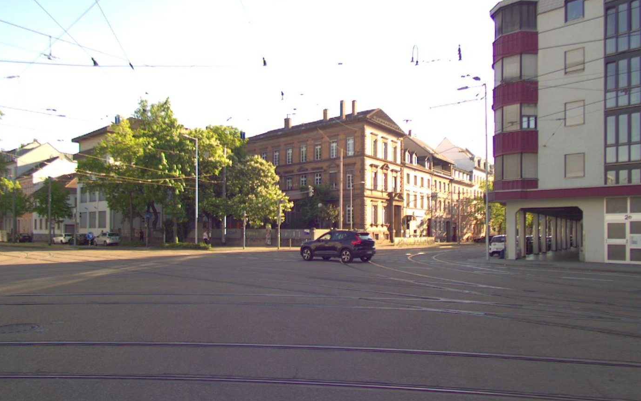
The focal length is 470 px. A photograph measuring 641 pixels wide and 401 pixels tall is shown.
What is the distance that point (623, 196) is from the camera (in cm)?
2424

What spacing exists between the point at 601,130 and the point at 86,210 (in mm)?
64590

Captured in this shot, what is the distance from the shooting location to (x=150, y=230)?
55364mm

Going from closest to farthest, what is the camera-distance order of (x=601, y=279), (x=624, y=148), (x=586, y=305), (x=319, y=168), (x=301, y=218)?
(x=586, y=305), (x=601, y=279), (x=624, y=148), (x=301, y=218), (x=319, y=168)

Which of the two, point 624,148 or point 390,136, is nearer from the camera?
point 624,148

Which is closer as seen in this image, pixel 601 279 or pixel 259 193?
pixel 601 279

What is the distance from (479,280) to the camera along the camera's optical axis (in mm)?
14226

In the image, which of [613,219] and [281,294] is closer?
[281,294]

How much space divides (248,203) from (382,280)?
34.3 metres

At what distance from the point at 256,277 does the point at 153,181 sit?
98.7 feet

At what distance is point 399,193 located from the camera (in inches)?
2567

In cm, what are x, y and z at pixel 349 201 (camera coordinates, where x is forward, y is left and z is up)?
(5914, -363, -12)

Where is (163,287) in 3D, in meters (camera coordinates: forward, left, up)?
(11.87, 4.09, -2.19)

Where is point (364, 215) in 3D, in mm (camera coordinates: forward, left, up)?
(57814, -5340, -1846)

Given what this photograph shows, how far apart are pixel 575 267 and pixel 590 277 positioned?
19.4 ft

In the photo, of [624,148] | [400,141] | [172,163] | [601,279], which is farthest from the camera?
[400,141]

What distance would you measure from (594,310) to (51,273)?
623 inches

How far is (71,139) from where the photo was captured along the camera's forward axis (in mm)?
69835

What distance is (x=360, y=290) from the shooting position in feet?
38.0

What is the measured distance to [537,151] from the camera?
27.0 metres

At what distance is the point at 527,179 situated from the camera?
1055 inches

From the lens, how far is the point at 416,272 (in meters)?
17.0

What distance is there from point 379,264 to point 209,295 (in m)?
12.2
